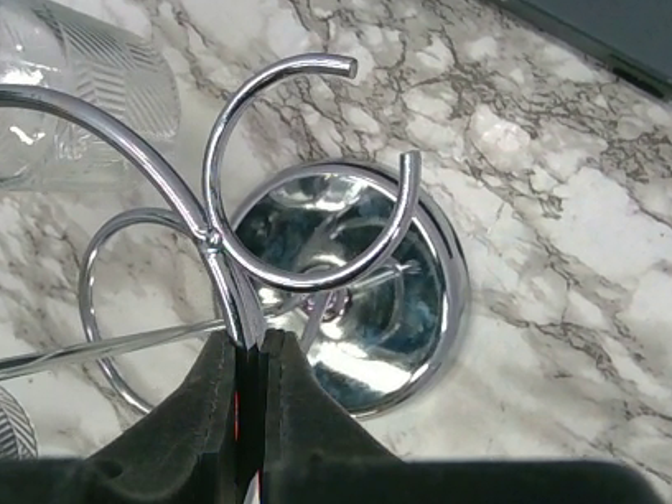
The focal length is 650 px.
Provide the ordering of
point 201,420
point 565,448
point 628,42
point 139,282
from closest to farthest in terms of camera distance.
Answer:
point 201,420 → point 628,42 → point 565,448 → point 139,282

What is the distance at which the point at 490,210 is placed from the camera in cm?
34.3

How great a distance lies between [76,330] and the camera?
1.432 feet

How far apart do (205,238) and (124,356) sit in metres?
0.321

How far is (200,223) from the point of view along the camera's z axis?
0.133m

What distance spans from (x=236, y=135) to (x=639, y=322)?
241 millimetres

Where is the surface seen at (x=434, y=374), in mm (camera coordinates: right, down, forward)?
(51, 65, 346)

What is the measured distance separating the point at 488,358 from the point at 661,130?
0.138 m

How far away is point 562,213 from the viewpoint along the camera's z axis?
331 mm

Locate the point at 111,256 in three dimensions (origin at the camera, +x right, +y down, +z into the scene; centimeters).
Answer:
(-15.1, 0.3, 42.4)

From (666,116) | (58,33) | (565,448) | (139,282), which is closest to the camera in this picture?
(58,33)

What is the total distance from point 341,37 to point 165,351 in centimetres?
22.3

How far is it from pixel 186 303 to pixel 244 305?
28.6 centimetres

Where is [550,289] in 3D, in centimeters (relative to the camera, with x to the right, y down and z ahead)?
(10.8, 1.9, 33.5)

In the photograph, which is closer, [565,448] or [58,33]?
[58,33]

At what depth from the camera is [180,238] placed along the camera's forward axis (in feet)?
1.330

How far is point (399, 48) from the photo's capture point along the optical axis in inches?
13.94

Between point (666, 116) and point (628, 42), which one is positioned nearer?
point (628, 42)

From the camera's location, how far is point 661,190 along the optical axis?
0.316 metres

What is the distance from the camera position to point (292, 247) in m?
0.361

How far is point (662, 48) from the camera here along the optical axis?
0.901 ft

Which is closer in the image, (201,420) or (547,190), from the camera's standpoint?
(201,420)

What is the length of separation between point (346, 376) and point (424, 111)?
0.150 m
